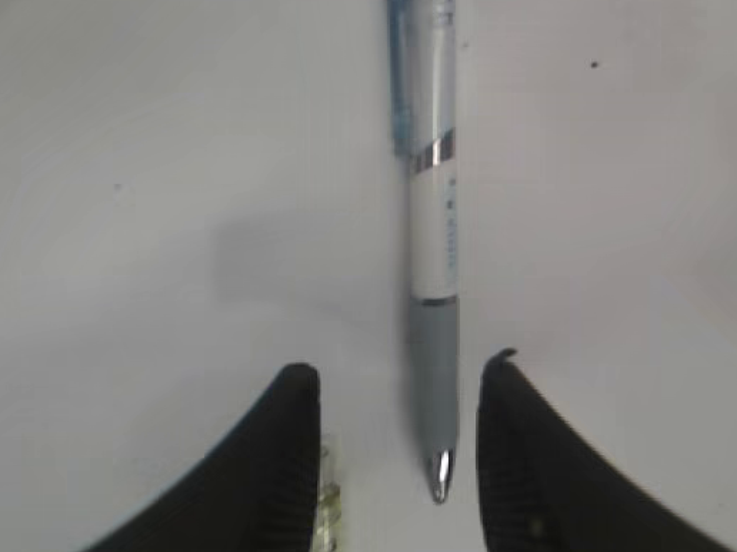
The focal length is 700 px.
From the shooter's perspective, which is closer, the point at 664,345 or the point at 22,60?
the point at 22,60

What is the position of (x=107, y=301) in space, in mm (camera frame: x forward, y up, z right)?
(171, -6, -62)

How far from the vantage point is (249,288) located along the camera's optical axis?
0.174 metres

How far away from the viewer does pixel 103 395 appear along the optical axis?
0.578 ft

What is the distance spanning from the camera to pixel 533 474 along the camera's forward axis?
0.085 metres

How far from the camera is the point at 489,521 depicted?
0.113 metres

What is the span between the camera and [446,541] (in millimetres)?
195

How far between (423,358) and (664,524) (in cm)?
10.2

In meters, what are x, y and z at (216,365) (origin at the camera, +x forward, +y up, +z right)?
(0.178, -0.022, -0.038)

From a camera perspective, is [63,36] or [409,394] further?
[409,394]

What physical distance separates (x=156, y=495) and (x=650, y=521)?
13.9cm

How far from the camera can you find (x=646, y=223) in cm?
18.0

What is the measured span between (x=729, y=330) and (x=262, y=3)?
14.7cm

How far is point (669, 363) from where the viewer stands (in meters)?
0.189

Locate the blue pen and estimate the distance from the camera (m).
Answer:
(433,238), 0.170 m

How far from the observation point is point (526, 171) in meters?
0.174

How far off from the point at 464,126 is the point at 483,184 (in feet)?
0.050

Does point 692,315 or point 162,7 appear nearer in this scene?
point 162,7
